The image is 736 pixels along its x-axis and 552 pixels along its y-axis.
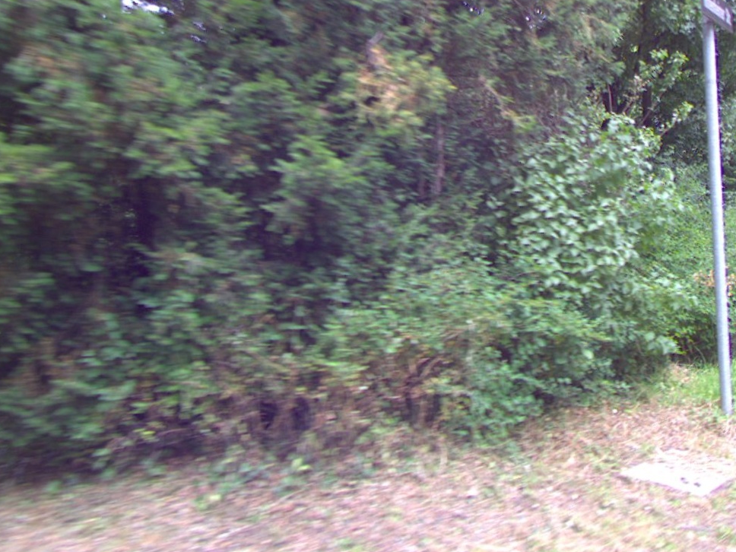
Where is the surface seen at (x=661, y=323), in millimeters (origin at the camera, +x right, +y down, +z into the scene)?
(2439, 377, 6326)

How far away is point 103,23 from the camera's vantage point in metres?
3.21

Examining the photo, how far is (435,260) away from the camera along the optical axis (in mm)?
4930

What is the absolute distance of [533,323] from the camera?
16.1 ft

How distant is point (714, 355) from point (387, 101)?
535 cm

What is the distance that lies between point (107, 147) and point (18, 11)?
69 centimetres

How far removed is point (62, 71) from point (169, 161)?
602 millimetres

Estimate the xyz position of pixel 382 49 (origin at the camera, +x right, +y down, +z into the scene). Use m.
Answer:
(0.08, -1.23, 4.20)

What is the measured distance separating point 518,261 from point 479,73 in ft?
4.41

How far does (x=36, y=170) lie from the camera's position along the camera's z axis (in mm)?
3217

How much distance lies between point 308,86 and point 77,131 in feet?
4.69

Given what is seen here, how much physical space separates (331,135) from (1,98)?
1777 mm

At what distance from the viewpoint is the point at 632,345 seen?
6.48 meters

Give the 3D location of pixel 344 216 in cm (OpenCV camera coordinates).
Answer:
(-12, -30, 396)

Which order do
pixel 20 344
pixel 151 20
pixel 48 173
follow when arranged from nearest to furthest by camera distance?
pixel 48 173
pixel 151 20
pixel 20 344

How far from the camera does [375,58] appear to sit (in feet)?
13.7

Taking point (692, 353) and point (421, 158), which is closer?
point (421, 158)

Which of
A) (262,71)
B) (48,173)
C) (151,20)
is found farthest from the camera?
(262,71)

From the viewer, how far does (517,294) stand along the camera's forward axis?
199 inches

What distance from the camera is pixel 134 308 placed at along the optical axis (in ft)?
13.0

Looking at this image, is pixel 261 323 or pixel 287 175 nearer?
pixel 287 175

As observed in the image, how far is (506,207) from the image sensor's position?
574 cm

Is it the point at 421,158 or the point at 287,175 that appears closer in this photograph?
the point at 287,175
